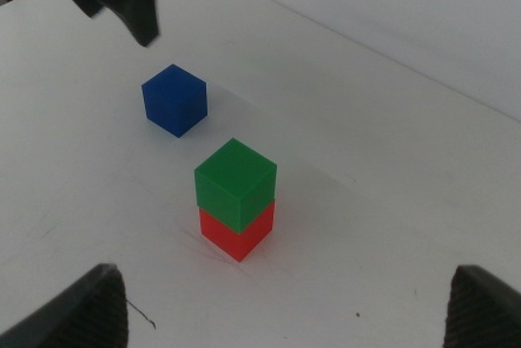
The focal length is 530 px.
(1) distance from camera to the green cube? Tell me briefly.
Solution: 17.6 in.
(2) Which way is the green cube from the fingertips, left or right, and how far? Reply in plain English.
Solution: 1.1 in to the left to line up with the green cube.
